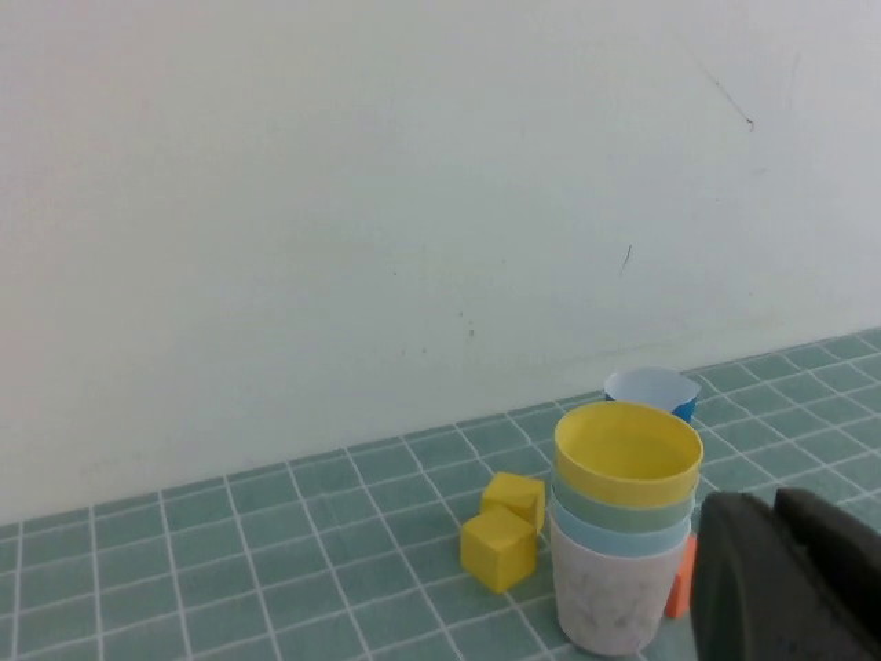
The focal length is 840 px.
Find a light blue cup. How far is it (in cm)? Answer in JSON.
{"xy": [662, 389], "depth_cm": 52.4}
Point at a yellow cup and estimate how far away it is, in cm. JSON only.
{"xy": [625, 453], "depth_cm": 48.5}
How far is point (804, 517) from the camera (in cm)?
10.3
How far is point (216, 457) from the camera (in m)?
0.66
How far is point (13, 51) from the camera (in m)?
0.50
